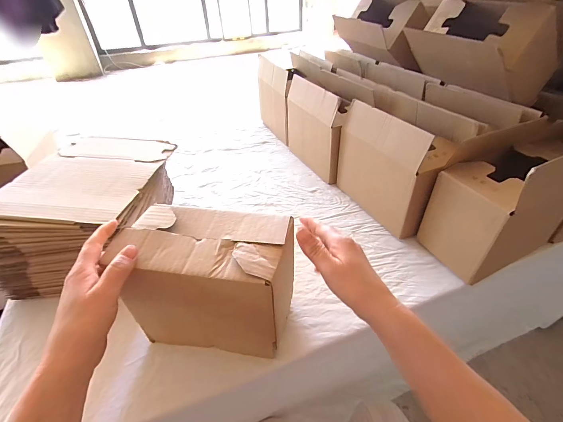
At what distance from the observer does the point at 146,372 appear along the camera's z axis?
0.403 m

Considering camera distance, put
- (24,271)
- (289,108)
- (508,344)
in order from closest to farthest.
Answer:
(24,271), (289,108), (508,344)

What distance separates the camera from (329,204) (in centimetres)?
72.0

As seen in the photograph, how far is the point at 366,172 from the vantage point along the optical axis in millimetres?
635

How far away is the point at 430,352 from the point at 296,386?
46.6cm

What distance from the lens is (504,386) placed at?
99.3 centimetres

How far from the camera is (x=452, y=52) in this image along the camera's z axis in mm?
624

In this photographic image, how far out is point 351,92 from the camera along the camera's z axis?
2.502ft

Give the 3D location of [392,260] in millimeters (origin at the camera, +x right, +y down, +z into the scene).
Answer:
(214, 96, 570)

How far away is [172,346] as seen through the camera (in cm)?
43.9

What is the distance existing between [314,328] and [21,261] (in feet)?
1.504

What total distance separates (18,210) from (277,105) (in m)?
0.692

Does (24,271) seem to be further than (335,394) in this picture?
No

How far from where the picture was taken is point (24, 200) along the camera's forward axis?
48.5 cm

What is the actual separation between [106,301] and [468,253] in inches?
20.68

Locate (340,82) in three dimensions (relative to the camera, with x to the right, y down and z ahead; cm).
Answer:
(15.7, -34.4, 79.1)

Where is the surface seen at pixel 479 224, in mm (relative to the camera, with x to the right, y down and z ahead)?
(308, 21, 461)

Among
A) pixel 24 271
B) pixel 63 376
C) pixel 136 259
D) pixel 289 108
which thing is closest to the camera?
pixel 63 376

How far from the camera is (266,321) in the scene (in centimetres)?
35.0

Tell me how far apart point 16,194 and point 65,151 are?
16.4 cm

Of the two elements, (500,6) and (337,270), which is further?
(500,6)

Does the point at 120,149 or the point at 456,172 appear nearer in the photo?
the point at 456,172

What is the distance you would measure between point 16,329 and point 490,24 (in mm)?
990
